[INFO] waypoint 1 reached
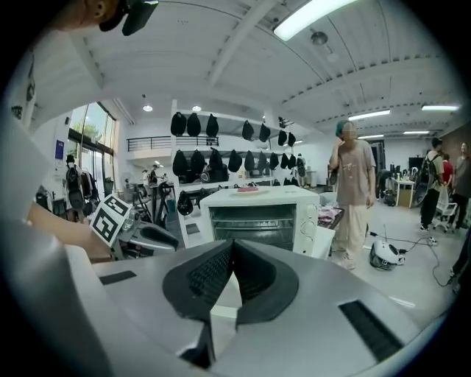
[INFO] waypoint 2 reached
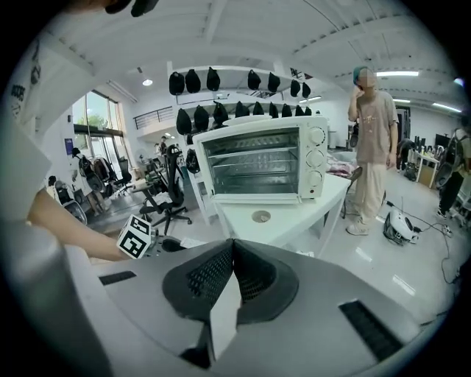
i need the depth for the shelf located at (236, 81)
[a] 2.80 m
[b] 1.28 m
[b]

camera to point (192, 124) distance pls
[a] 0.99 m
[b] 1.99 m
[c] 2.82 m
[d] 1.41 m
[a]

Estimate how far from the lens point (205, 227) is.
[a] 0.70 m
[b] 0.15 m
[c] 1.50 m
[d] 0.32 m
[c]

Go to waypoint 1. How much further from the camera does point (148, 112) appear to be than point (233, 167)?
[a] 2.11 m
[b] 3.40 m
[b]

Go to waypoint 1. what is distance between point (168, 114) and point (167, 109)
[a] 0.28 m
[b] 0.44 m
[b]

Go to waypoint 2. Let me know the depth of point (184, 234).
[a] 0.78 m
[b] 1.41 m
[b]

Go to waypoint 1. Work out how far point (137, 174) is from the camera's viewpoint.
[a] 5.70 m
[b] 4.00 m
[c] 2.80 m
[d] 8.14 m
[a]

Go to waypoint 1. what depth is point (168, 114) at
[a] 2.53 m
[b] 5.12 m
[b]

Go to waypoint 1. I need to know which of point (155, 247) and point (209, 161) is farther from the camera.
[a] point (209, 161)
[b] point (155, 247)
[a]

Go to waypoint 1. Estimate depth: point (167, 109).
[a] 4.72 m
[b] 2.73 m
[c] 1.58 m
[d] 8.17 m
[a]

